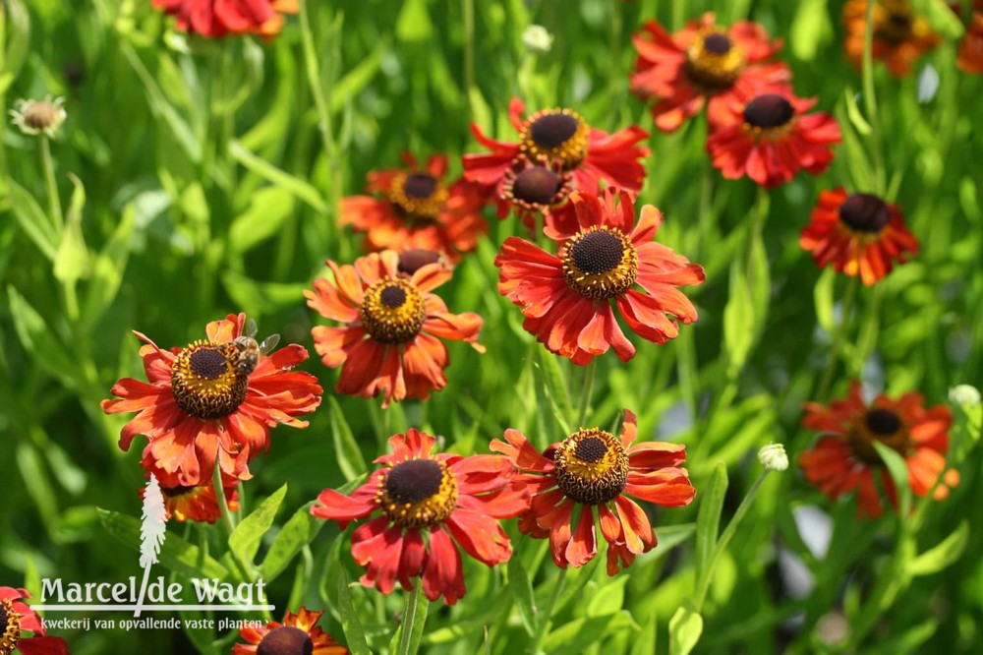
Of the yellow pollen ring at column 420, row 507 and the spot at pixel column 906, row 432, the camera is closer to the yellow pollen ring at column 420, row 507.
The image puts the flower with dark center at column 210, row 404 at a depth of 41.5 cm.
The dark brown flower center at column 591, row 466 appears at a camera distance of 41.3 cm.
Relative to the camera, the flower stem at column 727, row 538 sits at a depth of 44.0 cm.
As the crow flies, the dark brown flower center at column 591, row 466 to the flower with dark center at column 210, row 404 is 9.7 cm.
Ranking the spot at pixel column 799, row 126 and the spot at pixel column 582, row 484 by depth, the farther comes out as the spot at pixel column 799, row 126.
